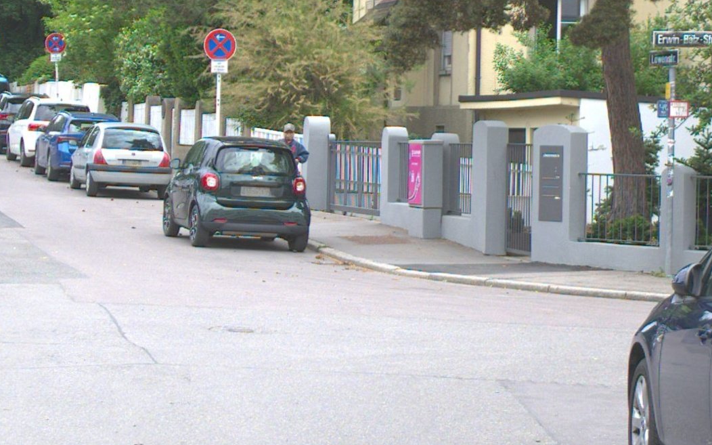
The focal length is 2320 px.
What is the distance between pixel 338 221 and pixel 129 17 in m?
19.8

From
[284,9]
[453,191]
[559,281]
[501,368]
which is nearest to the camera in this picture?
[501,368]

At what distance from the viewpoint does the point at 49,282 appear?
23.9m

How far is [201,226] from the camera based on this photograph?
33.7 meters

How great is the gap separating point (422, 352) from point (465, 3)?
45.1ft

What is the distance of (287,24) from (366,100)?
236cm

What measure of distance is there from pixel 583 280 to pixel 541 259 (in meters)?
3.87

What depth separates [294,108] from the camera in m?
48.2

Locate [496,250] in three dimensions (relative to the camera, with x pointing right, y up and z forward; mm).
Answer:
(1932, -392, 32011)

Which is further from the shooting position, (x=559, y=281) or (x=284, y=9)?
(x=284, y=9)

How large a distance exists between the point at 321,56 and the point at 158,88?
50.6 ft

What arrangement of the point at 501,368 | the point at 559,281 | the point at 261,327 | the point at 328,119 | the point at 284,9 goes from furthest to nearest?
1. the point at 284,9
2. the point at 328,119
3. the point at 559,281
4. the point at 261,327
5. the point at 501,368

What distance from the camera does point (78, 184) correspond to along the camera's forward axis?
4784cm

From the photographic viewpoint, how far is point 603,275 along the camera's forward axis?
93.1 feet

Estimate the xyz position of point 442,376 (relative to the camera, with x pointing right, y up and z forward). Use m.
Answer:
(0.59, -1.05, 16.03)

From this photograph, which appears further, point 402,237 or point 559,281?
point 402,237

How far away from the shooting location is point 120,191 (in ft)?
143

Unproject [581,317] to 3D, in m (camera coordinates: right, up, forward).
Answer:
(2.14, -0.90, 22.17)

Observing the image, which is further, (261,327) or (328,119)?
(328,119)

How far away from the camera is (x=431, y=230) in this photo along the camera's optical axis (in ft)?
113

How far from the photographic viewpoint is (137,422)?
12.8 metres

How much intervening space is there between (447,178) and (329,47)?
1547 centimetres

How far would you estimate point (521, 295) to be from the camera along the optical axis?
85.2 feet
